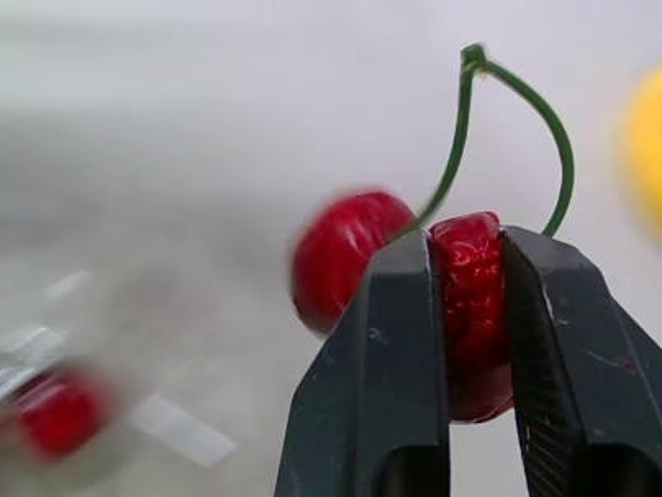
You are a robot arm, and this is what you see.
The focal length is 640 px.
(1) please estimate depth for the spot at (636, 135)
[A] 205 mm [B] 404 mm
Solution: B
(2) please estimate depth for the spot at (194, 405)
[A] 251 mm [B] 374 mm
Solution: A
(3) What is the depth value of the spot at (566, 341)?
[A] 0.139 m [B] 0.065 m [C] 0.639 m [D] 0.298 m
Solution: B
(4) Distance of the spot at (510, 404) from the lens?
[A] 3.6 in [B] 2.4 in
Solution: A
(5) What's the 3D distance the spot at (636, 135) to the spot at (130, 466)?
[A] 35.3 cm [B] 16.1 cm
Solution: A
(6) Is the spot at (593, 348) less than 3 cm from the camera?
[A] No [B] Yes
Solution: A
